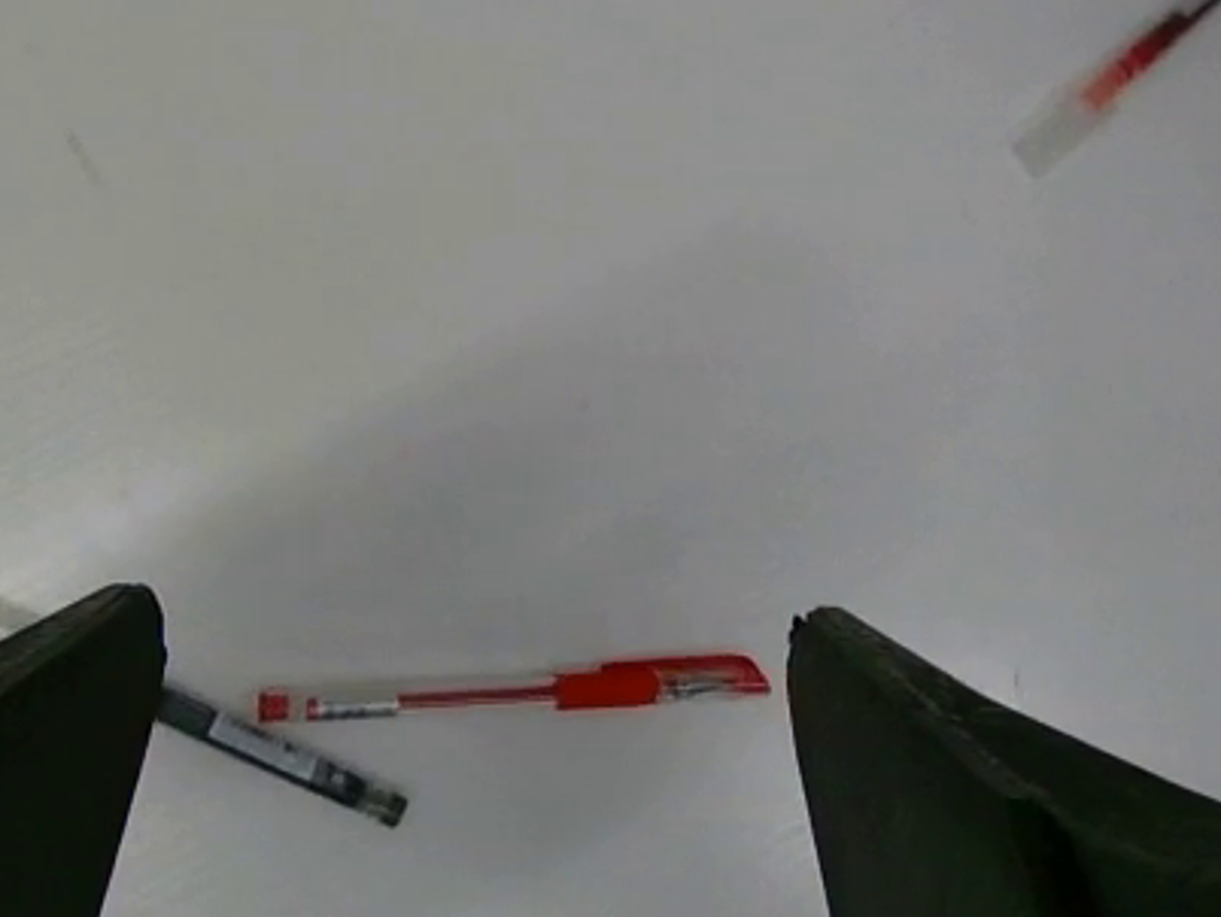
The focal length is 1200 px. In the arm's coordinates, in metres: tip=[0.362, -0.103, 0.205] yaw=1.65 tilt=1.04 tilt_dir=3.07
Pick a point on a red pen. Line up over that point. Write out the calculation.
Red pen: pixel (715, 675)
Where the gripper would land: (331, 639)
Gap right in the picture ≈ 0.113 m
Gap up in the picture ≈ -0.010 m
Picture right, in the arm's axes = (cos(yaw), sin(yaw)) = (cos(1.65), sin(1.65)) = (-0.079, 0.997)
Picture up, in the arm's axes = (-sin(yaw), cos(yaw)) = (-0.997, -0.079)
Move = gap right * picture right + gap up * picture up = 0.113 * (-0.079, 0.997) + (-0.010) * (-0.997, -0.079) = (0.001, 0.113) m
New position = tip + move = (0.362, -0.103) + (0.001, 0.113) = (0.363, 0.010) m
Length of the move = sqrt(0.001^2 + 0.113^2) = 0.113 m
Lined up before moving (within 0.02 m)? 0.113 >= 0.02, so no
